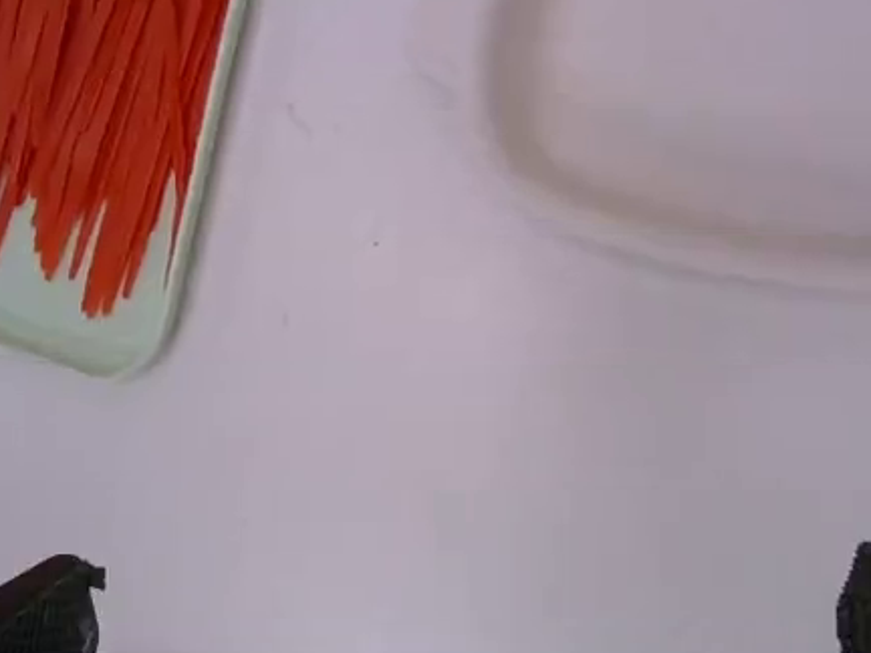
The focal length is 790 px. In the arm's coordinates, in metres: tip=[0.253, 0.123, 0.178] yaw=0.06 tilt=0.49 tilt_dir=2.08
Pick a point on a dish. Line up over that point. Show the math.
Dish: pixel (789, 77)
Spot straight below the gripper: (600, 386)
Offset right in the picture ~ 0.068 m
Offset up in the picture ~ 0.114 m
Picture right, in the arm's axes = (cos(yaw), sin(yaw)) = (cos(0.06), sin(0.06)) = (0.998, 0.060)
Picture up, in the arm's axes = (-sin(yaw), cos(yaw)) = (-0.060, 0.998)
Move = offset right * picture right + offset up * picture up = 0.068 * (0.998, 0.060) + 0.114 * (-0.060, 0.998) = (0.061, 0.118) m
New position = tip + move = (0.253, 0.123) + (0.061, 0.118) = (0.314, 0.241) m
Distance to move = sqrt(0.061**2 + 0.118**2) = 0.133 m
Lined up already (within 0.02 m)? 0.133 >= 0.02, so no
